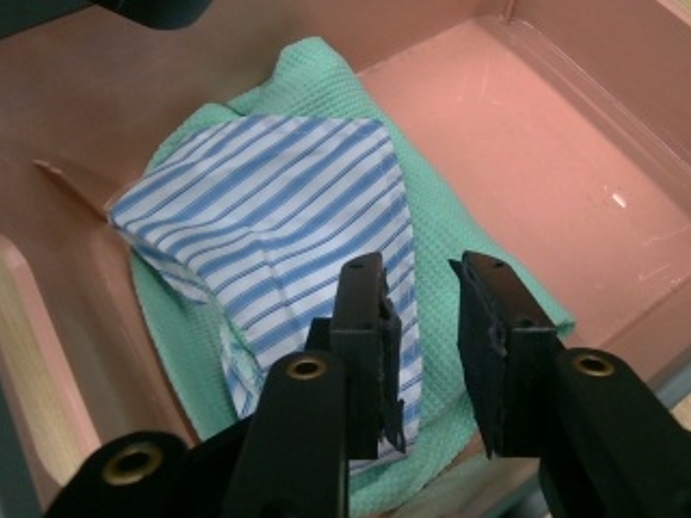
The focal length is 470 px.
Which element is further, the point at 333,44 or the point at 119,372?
the point at 333,44

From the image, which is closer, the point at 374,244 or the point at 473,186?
the point at 374,244

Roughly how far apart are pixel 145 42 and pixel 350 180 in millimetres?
90

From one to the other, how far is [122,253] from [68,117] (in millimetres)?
57

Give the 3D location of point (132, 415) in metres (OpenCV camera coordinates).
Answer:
(-0.069, 0.051, 0.159)

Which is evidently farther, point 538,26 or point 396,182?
point 538,26

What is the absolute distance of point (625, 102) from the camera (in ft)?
0.718

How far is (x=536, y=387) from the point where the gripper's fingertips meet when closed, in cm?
4.7

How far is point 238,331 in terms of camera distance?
161mm

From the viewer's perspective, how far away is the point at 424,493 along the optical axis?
0.152 metres

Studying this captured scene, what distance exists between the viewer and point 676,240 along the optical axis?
192 millimetres

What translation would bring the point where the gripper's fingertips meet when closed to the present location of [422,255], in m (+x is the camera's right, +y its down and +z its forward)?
(0.010, -0.008, 0.056)

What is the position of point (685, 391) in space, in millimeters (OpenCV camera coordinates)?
(69, 27, 90)

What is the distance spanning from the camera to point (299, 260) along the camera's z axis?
0.174 metres

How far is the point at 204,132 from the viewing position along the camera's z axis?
0.191 meters

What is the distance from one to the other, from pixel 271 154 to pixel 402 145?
0.051 metres

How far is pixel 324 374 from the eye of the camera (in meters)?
0.066

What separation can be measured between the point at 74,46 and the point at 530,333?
0.576 feet

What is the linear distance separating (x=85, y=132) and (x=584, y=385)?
7.76 inches

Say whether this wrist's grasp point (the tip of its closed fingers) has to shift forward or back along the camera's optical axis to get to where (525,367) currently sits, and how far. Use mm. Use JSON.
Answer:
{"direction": "back", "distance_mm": 44}

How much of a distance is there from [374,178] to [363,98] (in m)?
0.040

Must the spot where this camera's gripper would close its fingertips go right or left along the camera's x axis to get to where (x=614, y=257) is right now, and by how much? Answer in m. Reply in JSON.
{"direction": "right", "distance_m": 0.097}

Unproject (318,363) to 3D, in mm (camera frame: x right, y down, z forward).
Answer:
(-4, 15, 68)

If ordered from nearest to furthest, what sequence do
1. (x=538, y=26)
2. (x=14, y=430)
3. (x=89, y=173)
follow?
(x=14, y=430) < (x=89, y=173) < (x=538, y=26)

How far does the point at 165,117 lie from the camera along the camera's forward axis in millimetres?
205

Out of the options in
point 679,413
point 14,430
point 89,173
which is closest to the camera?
point 14,430

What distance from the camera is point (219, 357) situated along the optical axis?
0.588ft
